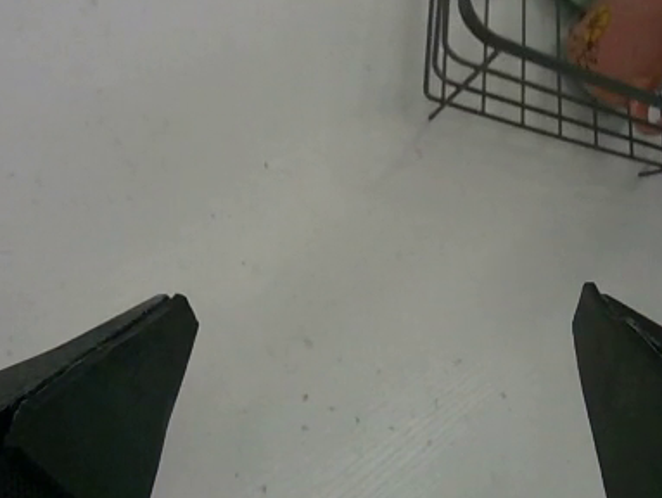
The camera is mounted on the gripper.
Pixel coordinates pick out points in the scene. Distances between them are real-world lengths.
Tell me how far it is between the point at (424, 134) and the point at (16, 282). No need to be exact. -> about 250 millimeters
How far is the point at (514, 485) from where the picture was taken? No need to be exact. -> about 391 millimeters
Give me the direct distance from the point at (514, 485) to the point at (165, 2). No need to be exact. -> about 354 millimeters
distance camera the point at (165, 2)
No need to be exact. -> about 412 millimeters
